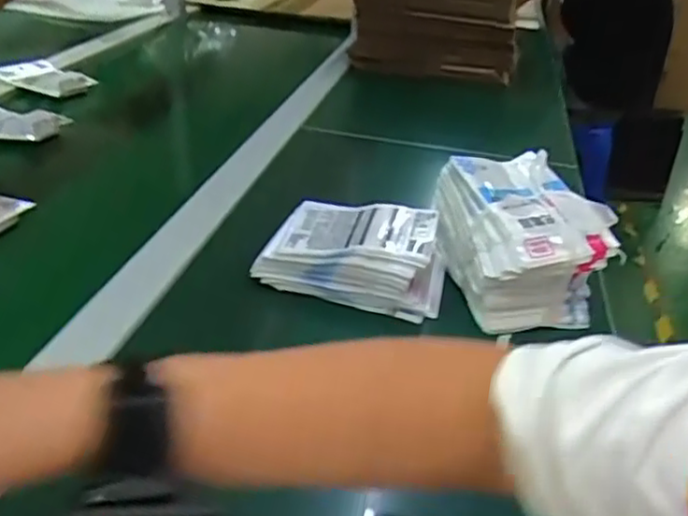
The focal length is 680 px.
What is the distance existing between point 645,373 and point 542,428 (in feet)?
0.16

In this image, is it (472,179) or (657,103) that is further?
(657,103)

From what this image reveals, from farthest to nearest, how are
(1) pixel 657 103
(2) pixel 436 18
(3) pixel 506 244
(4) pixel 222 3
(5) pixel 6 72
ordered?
(1) pixel 657 103 → (4) pixel 222 3 → (2) pixel 436 18 → (5) pixel 6 72 → (3) pixel 506 244

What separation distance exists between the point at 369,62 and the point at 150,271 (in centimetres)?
59.7

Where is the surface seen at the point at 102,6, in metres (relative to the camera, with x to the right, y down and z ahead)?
(-0.589, -0.615, 1.670)

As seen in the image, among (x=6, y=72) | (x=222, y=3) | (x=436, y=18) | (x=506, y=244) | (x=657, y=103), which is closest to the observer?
(x=506, y=244)

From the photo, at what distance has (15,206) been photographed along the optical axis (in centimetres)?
69.8

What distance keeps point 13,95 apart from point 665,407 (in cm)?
105.2

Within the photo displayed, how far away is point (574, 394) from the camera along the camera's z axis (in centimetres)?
29.8

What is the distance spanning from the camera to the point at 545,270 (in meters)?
0.57

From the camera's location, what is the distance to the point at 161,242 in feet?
4.56

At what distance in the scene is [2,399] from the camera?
0.888ft

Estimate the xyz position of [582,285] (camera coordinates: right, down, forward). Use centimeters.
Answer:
(21.5, 2.5, 60.7)

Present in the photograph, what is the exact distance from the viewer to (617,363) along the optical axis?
29.7cm

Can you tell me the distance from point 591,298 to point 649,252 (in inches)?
76.02

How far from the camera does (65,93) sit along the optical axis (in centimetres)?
103.3

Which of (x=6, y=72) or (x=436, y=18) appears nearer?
(x=6, y=72)

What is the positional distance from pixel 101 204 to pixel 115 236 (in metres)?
0.07

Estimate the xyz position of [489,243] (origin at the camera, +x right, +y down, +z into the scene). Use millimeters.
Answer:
(124, -12, 575)

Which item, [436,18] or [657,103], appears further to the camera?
[657,103]

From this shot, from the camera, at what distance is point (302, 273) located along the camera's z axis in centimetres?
61.5

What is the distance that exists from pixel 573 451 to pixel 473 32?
1042 mm

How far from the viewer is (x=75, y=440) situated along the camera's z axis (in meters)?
0.27
